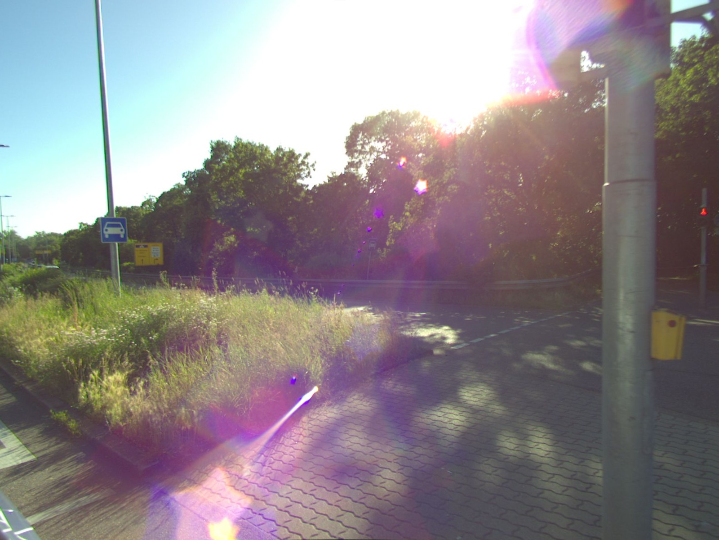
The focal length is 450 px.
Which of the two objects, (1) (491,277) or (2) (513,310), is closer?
(2) (513,310)

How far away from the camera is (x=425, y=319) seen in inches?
454

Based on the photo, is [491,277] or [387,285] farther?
[387,285]

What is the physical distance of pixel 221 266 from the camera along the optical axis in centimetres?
3758

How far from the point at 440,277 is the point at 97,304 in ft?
41.8

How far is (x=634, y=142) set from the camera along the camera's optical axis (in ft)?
6.18

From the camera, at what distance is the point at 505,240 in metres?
17.7

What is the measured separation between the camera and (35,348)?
288 inches

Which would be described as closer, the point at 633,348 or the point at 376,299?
the point at 633,348

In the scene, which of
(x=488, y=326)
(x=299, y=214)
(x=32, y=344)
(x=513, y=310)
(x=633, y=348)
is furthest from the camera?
(x=299, y=214)

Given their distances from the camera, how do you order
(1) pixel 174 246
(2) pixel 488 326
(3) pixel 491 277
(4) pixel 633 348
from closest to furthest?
(4) pixel 633 348
(2) pixel 488 326
(3) pixel 491 277
(1) pixel 174 246

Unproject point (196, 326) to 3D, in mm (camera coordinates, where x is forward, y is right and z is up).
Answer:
(6298, -2318, -774)

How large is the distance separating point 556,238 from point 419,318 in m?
9.09

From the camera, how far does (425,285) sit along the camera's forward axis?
1806cm

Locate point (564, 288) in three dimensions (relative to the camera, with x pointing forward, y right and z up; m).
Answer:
(18.50, 8.30, -0.73)

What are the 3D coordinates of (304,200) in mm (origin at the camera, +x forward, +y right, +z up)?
(29356, -3651, 4464)

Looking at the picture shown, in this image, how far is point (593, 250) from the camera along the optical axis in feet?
82.9

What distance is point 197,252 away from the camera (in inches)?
1673

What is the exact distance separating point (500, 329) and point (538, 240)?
9568mm

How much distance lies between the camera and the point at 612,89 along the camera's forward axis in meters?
1.96

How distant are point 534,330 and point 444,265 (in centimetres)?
958

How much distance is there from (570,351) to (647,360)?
100cm

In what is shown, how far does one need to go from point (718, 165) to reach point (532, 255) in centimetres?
779
